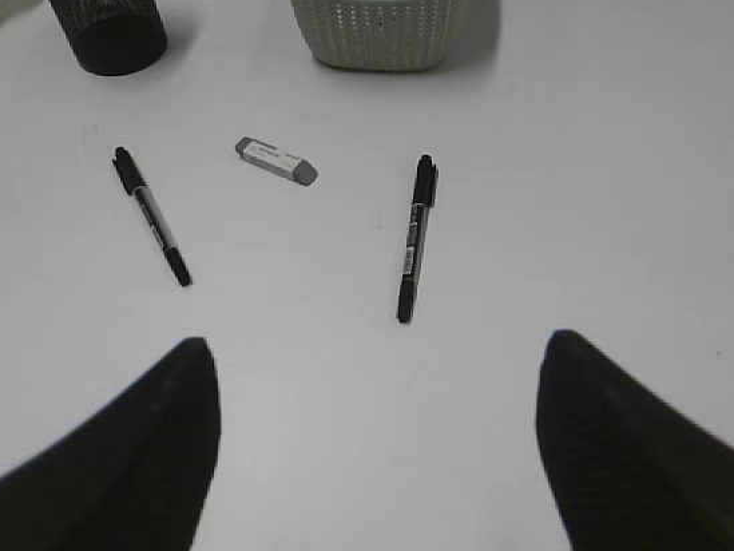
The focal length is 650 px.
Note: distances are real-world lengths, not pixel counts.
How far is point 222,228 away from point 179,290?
0.06 metres

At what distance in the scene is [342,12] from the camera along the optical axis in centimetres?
48.6

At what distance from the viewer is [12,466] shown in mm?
364

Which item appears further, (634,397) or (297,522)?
(297,522)

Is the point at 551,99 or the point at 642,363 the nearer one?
the point at 642,363

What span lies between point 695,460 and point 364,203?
0.39 meters

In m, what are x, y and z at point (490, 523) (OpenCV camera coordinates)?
(0.062, 0.124, 0.333)

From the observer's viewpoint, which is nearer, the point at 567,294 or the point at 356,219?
the point at 567,294

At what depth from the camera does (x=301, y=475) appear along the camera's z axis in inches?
13.87

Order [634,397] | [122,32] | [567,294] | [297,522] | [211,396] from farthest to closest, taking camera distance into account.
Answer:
[122,32] > [567,294] > [297,522] > [211,396] > [634,397]

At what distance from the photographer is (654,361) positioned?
0.38 m

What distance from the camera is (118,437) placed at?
87 millimetres

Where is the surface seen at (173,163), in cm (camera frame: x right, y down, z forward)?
(-14.3, -8.3, 49.0)

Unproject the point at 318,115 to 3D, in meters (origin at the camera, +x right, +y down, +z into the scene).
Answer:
(-0.038, -0.126, 0.513)

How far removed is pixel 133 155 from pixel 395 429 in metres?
0.29

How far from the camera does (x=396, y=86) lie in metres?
0.53

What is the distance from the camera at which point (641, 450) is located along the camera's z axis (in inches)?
3.20

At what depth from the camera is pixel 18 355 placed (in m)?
0.40

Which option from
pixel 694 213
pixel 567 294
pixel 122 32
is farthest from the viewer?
pixel 122 32

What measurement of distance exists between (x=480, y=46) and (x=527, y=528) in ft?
1.29

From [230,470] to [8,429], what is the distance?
12.8 cm

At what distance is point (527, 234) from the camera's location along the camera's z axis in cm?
43.5

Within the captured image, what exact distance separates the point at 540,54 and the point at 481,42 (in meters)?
0.05
